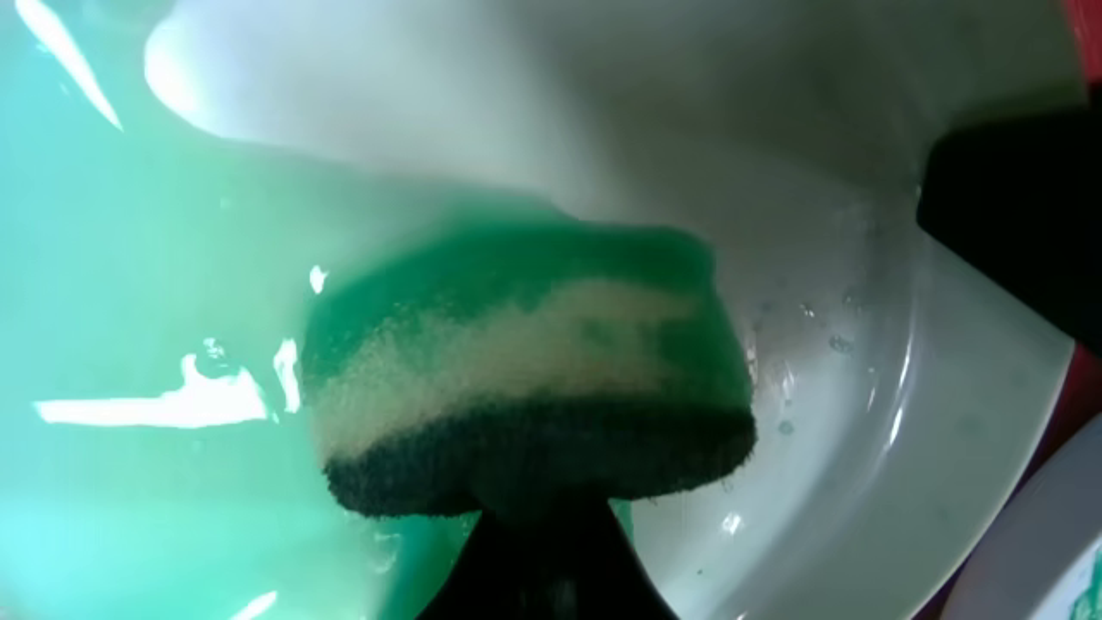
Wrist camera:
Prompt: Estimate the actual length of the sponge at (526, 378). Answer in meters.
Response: 0.066 m

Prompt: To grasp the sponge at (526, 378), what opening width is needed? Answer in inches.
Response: 1.6 in

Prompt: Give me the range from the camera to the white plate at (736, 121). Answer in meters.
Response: 0.077 m

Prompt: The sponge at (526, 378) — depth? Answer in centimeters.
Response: 7.7 cm

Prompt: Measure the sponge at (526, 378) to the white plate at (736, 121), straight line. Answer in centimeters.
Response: 4.6 cm

